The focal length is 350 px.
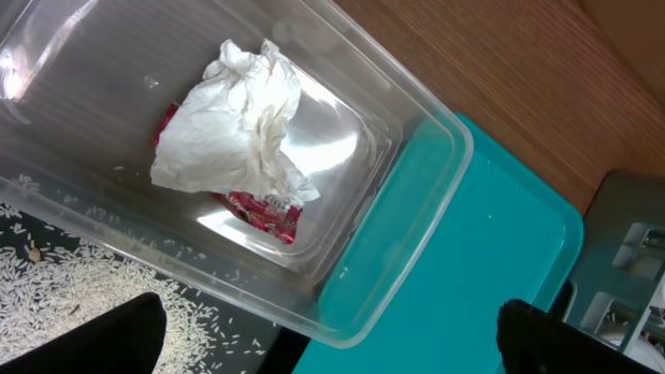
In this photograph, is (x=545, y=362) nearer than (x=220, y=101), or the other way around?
(x=545, y=362)

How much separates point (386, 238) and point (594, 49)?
1.207 ft

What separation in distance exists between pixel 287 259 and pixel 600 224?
0.410 meters

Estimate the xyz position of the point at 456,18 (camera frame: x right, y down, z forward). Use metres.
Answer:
(0.129, -0.175, 0.362)

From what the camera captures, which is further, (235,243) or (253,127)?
(235,243)

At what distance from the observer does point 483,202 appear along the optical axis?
1.324 ft

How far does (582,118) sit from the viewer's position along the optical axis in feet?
1.458

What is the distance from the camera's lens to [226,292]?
21.5 centimetres

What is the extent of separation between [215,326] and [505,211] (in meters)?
0.344

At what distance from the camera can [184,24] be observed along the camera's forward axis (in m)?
0.273

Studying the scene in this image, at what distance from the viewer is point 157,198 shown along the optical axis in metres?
0.286

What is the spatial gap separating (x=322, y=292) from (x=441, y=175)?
16.9 centimetres

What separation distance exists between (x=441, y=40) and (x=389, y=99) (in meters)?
0.097

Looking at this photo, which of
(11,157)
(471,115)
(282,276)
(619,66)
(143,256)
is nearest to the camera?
(143,256)

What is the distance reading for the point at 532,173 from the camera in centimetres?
41.4

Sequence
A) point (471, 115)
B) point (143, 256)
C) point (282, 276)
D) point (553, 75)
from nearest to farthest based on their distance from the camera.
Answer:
1. point (143, 256)
2. point (282, 276)
3. point (471, 115)
4. point (553, 75)

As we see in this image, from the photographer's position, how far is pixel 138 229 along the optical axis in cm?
28.3

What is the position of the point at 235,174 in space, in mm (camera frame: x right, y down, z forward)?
(-71, -9, 256)

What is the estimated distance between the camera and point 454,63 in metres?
0.369

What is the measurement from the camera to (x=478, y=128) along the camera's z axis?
14.75 inches

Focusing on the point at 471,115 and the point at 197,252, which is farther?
the point at 471,115

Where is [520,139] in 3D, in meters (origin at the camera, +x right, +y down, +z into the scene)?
(0.225, -0.057, 0.414)

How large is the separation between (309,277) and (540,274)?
1.039 ft
